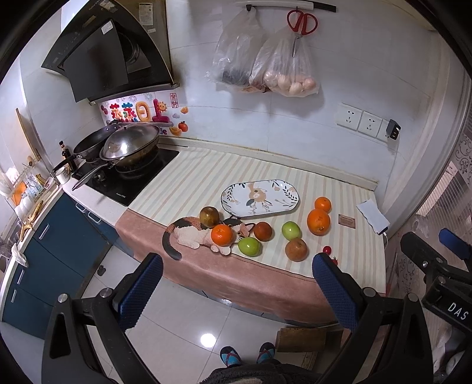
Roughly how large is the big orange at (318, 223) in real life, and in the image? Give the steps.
True size ≈ 8.2 cm
Edge pixels: (318, 208), (318, 235)
Apparent size = 235 - 208 = 27 px
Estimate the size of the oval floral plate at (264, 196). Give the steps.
True size ≈ 27.8 cm
Edge pixels: (221, 202), (297, 193)
Apparent size = √((297 - 221)² + (202 - 193)²) = 77 px
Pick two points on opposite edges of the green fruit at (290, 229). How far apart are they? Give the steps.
True size ≈ 5.5 cm
Edge pixels: (281, 232), (299, 228)
Apparent size = √((299 - 281)² + (232 - 228)²) = 18 px
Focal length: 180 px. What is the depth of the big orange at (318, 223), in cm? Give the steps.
Depth = focal length · true size / apparent size = 180 · 8.2 / 27 = 54.7 cm
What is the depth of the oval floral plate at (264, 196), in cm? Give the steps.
Depth = focal length · true size / apparent size = 180 · 27.8 / 77 = 65.0 cm
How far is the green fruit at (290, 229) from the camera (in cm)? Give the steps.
Depth = focal length · true size / apparent size = 180 · 5.5 / 18 = 55.0 cm
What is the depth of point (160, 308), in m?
1.011
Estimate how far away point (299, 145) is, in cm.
70.8
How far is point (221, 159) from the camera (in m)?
0.827
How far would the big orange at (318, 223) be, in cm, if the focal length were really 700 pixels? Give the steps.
Depth = focal length · true size / apparent size = 700 · 8.2 / 27 = 212.6 cm
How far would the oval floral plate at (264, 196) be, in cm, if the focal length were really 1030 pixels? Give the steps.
Depth = focal length · true size / apparent size = 1030 · 27.8 / 77 = 371.9 cm
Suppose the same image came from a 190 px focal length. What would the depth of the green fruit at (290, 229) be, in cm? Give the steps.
Depth = focal length · true size / apparent size = 190 · 5.5 / 18 = 58.1 cm
